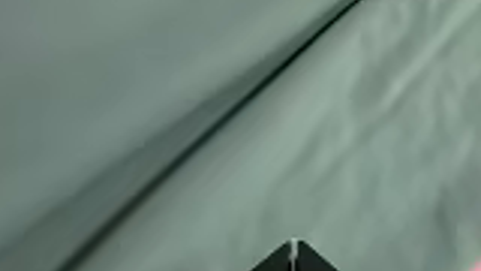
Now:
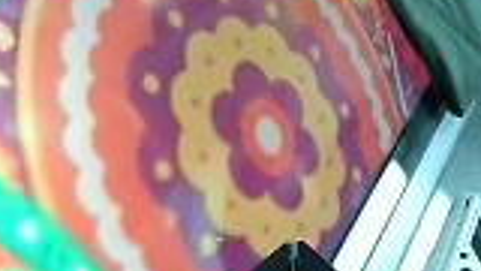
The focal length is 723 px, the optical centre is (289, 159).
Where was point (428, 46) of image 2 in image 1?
out of view
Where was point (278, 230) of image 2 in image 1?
out of view
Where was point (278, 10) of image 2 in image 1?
out of view
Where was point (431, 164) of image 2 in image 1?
out of view
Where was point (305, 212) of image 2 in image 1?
out of view
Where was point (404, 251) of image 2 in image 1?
out of view
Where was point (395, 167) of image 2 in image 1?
out of view
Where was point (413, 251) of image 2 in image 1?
out of view
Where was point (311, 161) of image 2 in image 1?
out of view
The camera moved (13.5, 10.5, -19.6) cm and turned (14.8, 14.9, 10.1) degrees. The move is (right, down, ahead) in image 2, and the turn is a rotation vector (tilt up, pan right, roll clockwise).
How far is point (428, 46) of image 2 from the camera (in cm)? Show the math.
Match in image 1: out of view, so can't triangulate
Estimated depth ≈ 89.0 cm
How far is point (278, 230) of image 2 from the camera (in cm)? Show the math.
Match in image 1: out of view, so can't triangulate
Estimated depth ≈ 60.5 cm
